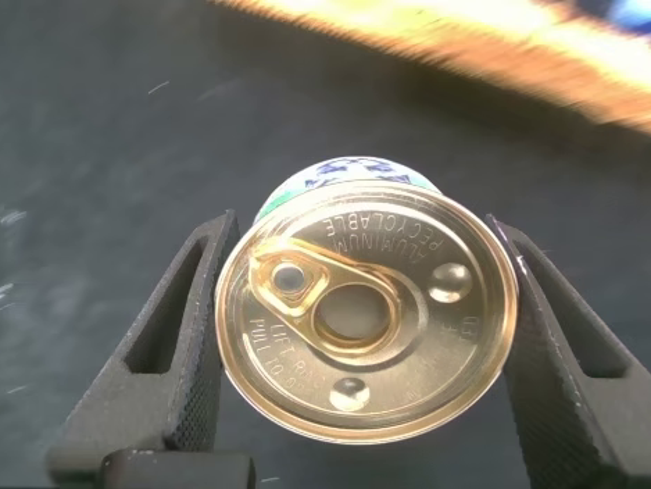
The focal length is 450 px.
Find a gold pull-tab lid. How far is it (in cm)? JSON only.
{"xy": [365, 322], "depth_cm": 9.8}
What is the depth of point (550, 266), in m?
0.100
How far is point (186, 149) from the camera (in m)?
0.186
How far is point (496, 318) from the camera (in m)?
0.096
